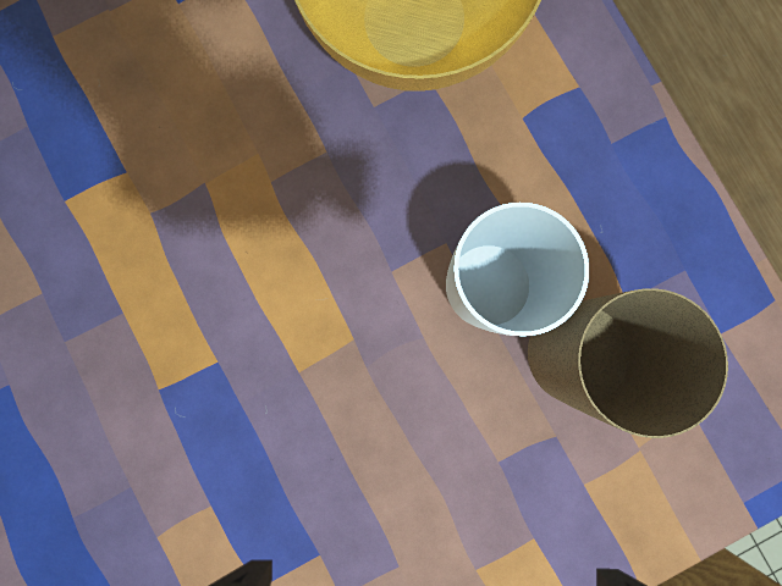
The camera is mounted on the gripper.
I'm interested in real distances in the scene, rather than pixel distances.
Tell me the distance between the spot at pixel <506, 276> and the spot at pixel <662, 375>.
4.8 in
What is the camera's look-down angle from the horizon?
86 degrees
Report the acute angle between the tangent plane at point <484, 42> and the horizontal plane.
47 degrees
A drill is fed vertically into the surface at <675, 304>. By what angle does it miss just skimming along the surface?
0 degrees
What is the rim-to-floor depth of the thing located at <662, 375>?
4.3 in
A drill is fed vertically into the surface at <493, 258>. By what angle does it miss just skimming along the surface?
90 degrees
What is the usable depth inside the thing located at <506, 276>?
4.0 in
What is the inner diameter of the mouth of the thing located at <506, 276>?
2.7 in
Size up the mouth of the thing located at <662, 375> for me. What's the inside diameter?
2.9 in
